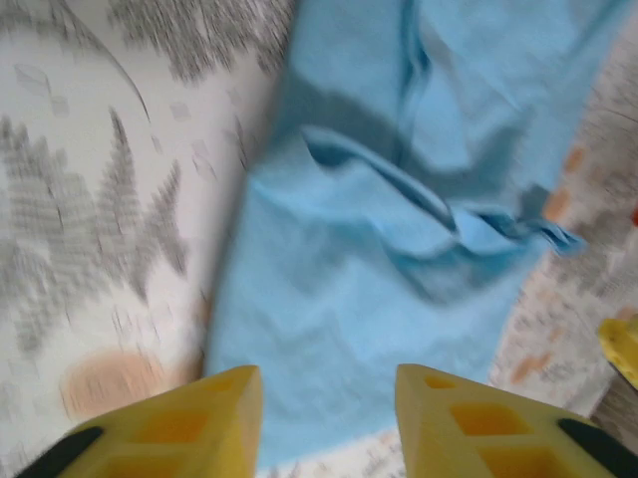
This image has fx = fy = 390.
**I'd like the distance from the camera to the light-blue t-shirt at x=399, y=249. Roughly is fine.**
around 215 millimetres

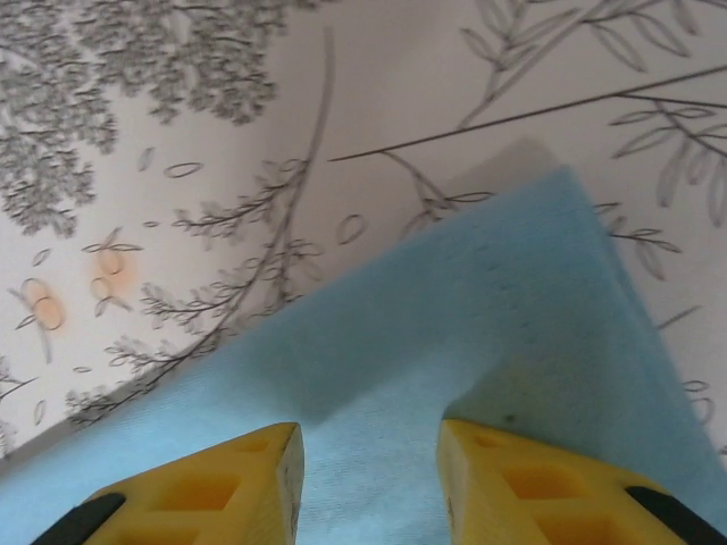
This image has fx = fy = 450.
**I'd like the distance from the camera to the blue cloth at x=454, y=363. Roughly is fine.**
around 87 millimetres

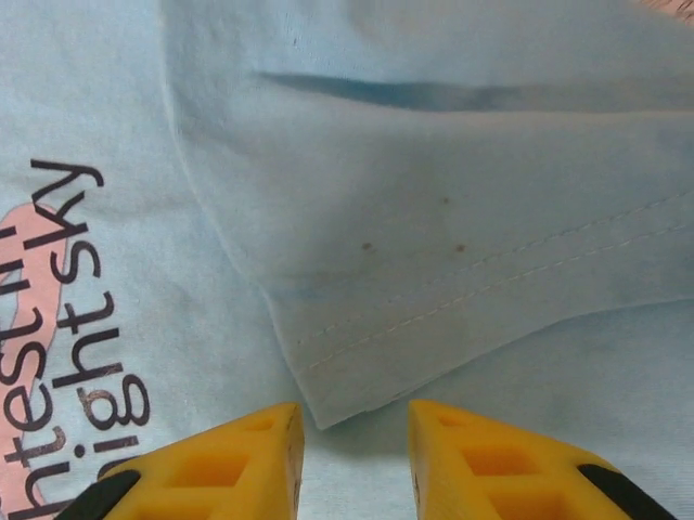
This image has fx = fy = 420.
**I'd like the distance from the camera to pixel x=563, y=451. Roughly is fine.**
around 67 millimetres

